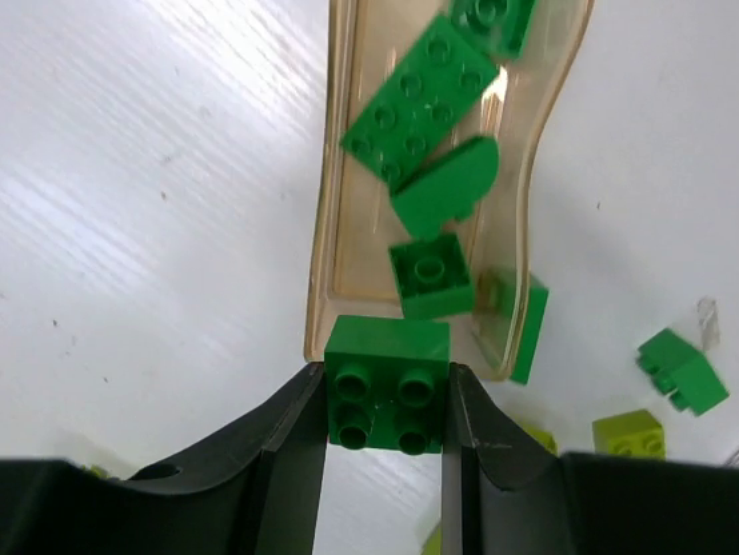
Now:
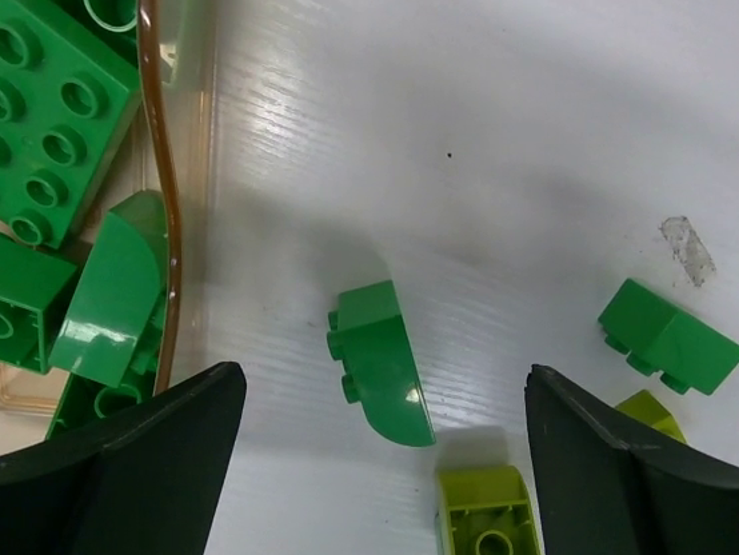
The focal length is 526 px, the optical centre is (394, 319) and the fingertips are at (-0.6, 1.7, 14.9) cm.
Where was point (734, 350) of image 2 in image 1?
[721, 392]
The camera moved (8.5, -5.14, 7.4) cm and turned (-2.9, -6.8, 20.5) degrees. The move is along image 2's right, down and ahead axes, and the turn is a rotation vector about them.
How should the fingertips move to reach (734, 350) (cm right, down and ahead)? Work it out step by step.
Match in image 1: (721, 392)
Lens distortion: small
With the camera's turn undone = (721, 392) rotated by (2.9, 6.8, -20.5) degrees = (814, 230)
Shift in y = 230 - 350 = -120 px
Pixels from centre = 230 - 319 = -89 px
Depth = (focal length * move down - pixels from centre * move ahead) / shift = (526 * (-5.14) - (-89) * 7.4) / (-120) = (-2703.64 - (-658.6)) / (-120) = -2045.04 / (-120) = 17.0 cm
Right of the camera = (x - centre x) * depth / focal length = (734 - 394) * 17.0 / 526 = 11.0 cm
Down from the camera = (y - centre y) * depth / focal length = (350 - 319) * 17.0 / 526 = 1.0 cm
From the fingertips = (right, down, depth) - fingertips = (11.0, 1.0, 17.0) - (-0.6, 1.7, 14.9) = (11.6, -0.7, 2.1) cm
Between the fingers? no
